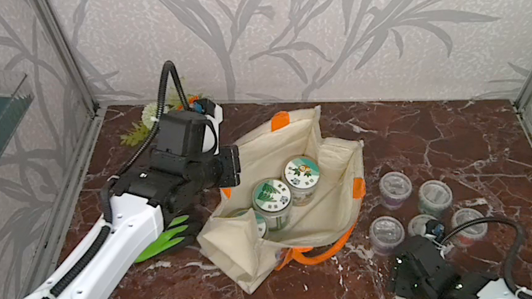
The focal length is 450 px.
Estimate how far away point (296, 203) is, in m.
1.012
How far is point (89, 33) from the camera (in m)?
1.101
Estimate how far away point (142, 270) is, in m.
0.935
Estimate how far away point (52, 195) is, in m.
1.097
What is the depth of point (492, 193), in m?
1.056
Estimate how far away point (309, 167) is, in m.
0.985
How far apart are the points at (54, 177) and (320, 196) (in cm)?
64.7
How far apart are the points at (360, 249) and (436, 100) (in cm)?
51.6
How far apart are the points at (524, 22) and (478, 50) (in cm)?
11.9
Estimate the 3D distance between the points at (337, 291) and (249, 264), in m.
0.198
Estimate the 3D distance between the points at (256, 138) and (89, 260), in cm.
42.8
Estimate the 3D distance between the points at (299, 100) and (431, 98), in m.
0.366
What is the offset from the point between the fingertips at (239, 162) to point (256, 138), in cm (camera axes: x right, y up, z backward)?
2.9, 4.5, -2.1
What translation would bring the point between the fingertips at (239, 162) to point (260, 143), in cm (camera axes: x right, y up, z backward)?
3.7, 3.4, -3.3
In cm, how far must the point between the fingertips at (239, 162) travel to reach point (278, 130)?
9.8
